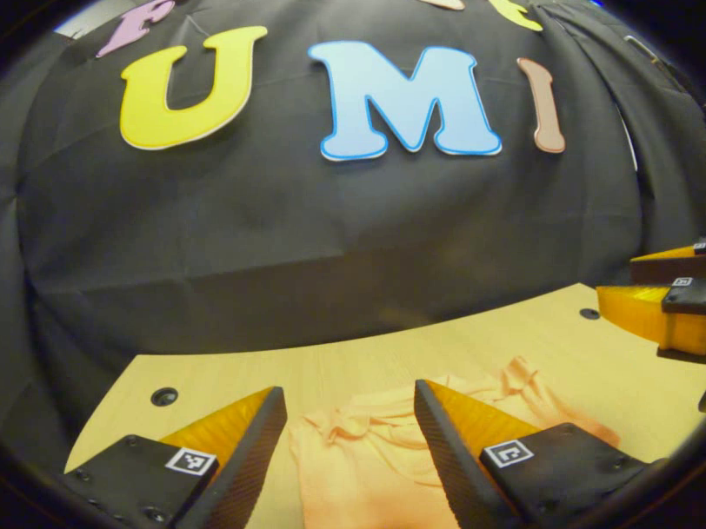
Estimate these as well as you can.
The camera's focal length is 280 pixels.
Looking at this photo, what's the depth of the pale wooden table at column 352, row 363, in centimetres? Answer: About 45.4 cm
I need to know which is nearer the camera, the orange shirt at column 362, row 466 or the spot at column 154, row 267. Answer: The orange shirt at column 362, row 466
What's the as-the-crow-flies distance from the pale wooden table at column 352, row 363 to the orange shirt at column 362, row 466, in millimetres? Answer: About 224 mm
